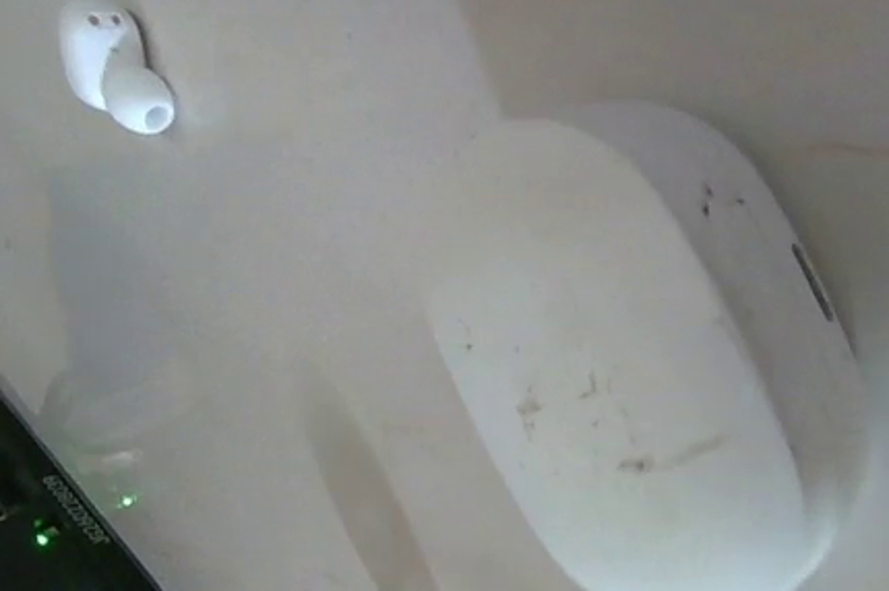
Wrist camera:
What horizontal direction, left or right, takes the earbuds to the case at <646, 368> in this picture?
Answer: right
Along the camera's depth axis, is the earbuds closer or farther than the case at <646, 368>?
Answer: farther
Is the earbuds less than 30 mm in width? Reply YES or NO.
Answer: YES
